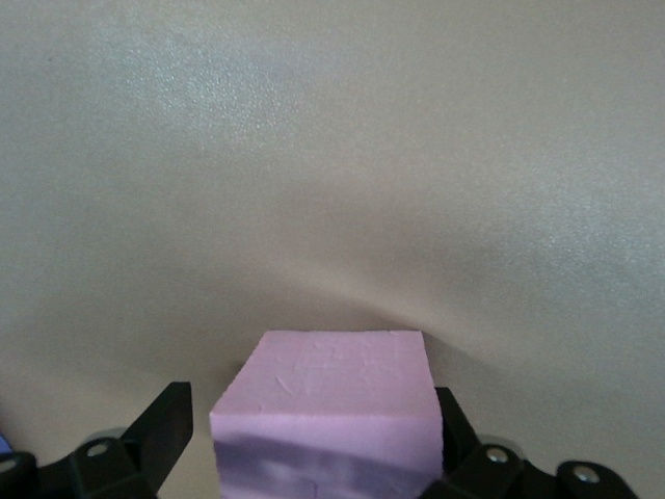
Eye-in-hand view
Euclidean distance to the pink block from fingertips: 63mm
